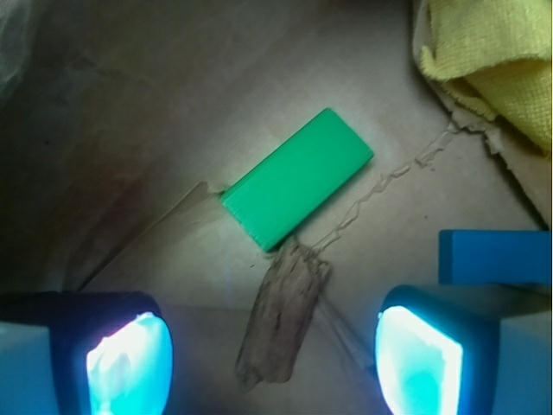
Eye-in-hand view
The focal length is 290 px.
[INFO] estimated 3D distance, the point at x=131, y=281 to the point at x=54, y=256: 3.5 cm
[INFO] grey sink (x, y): Not in this picture
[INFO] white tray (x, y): White tray not found
[INFO] point-to-point distance the point at x=484, y=275–the point at x=313, y=386: 8.4 cm
[INFO] yellow cloth (x, y): x=496, y=60
[INFO] the wood chip z-depth: 11.0 cm
